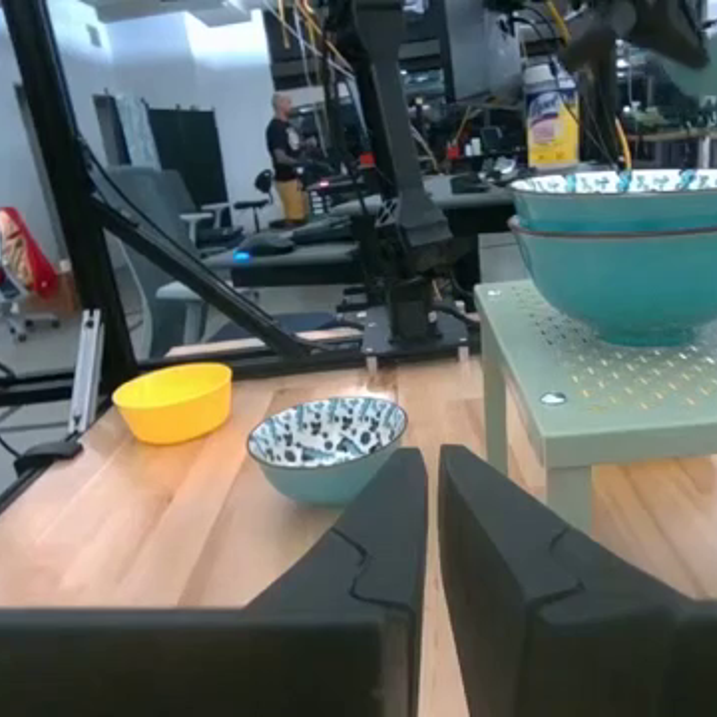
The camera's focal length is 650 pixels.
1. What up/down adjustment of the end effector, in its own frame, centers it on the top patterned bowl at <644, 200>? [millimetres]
Up 29 millimetres
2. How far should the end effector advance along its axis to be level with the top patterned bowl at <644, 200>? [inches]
5.4 inches
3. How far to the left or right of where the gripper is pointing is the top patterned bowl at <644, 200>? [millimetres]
Right 86 millimetres
